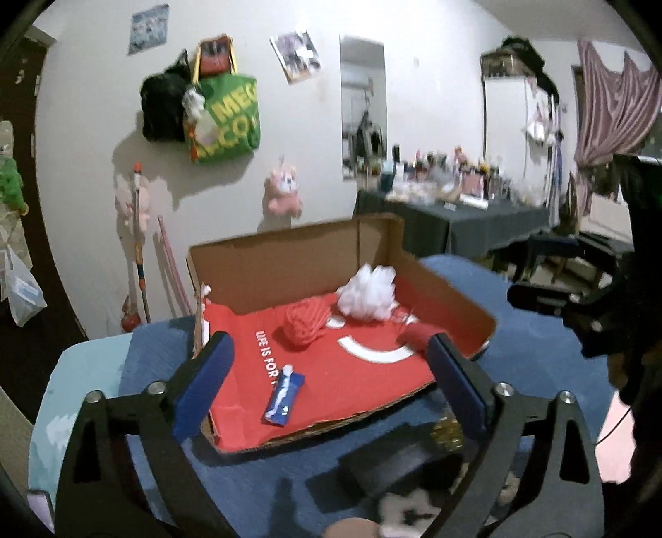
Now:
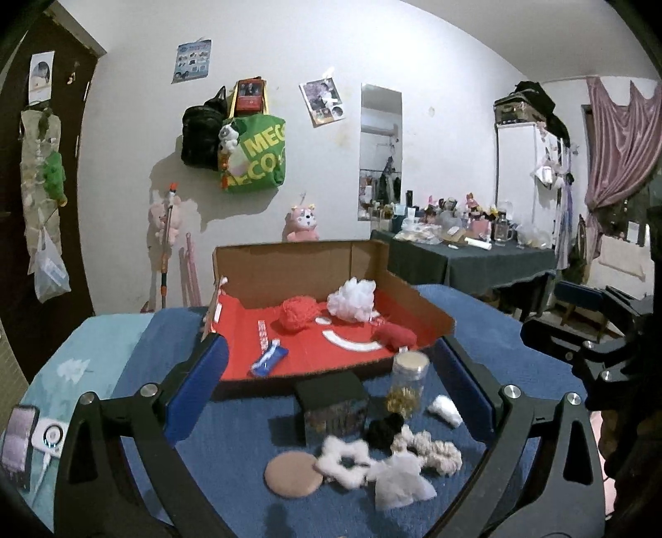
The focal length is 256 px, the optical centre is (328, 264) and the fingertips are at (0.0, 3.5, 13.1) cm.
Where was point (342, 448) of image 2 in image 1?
[401, 504]
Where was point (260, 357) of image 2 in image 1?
[273, 398]
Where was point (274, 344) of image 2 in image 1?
[287, 373]
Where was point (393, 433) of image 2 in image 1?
[453, 476]
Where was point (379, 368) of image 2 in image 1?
[421, 392]
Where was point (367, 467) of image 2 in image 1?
[431, 518]
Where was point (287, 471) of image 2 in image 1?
out of view
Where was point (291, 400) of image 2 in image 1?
[325, 451]
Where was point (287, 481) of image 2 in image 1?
out of view
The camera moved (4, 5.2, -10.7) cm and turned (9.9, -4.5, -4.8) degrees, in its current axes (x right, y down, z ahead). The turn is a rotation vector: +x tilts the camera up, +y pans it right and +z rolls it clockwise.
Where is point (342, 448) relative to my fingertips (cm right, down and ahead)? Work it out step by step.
Match in image 1: (401, 504)
Lens distortion: too large to triangulate
Depth ~ 20.2 cm
Right of the camera ~ 1.4 cm
Down from the camera ~ 18.0 cm
From the fingertips = (right, down, depth) - fingertips = (1.4, 18.0, 20.2) - (0.0, 3.5, 13.1) = (1.4, 14.5, 7.1) cm
Between the fingers? no
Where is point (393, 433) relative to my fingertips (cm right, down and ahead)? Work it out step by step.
Match in image 1: (453, 476)
Lens distortion: too large to triangulate
Depth ~ 20.9 cm
Right of the camera ~ 6.5 cm
Down from the camera ~ 17.0 cm
From the fingertips = (right, down, depth) - fingertips = (6.5, 17.0, 20.9) - (0.0, 3.5, 13.1) = (6.5, 13.5, 7.8) cm
Between the fingers? no
